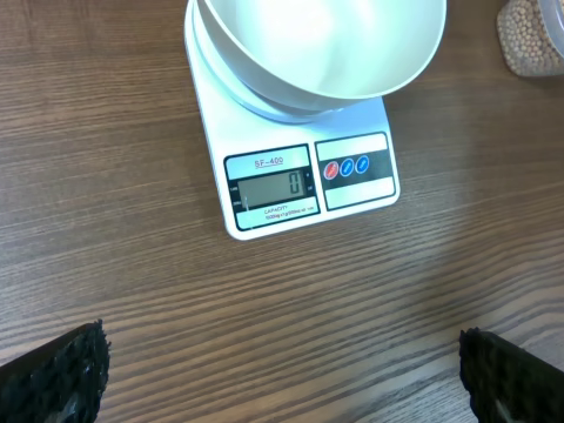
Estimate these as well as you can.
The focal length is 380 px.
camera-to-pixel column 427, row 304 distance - 33 cm
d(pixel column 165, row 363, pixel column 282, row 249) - 12 cm
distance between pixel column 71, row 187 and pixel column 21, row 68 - 9 cm
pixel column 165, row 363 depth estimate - 27 cm
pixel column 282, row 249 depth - 30 cm
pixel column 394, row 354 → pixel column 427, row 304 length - 5 cm
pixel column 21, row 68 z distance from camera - 26 cm
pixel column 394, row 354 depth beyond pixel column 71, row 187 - 6 cm
